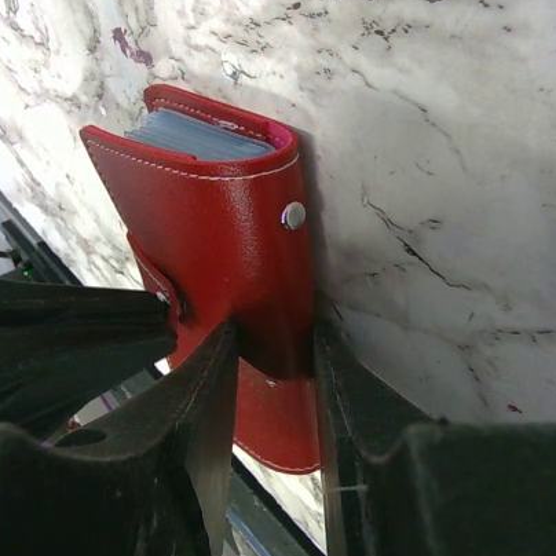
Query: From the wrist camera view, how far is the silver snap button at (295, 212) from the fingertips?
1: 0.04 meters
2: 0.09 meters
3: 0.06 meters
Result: 1: 0.04 meters
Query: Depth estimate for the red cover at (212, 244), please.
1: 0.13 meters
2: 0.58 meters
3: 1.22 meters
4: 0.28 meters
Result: 1: 0.13 meters
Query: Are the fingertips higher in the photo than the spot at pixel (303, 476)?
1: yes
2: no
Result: 1: yes
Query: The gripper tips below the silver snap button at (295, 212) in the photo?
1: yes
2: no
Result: 1: yes
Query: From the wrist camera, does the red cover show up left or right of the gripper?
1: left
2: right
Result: 1: left
